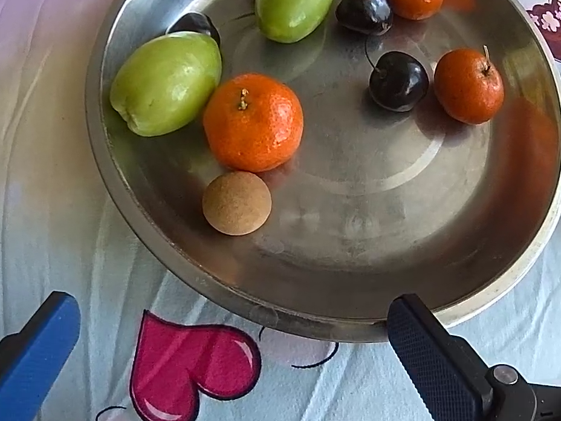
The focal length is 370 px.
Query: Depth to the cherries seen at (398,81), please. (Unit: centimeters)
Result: about 15.1 cm
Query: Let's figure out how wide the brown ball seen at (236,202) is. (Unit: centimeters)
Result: about 2.8 cm
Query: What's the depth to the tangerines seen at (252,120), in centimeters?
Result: about 13.8 cm
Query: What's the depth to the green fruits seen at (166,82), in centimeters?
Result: about 14.0 cm
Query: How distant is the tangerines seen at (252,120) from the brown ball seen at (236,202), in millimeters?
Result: about 32 mm
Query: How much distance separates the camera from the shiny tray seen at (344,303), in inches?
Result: about 5.1 in
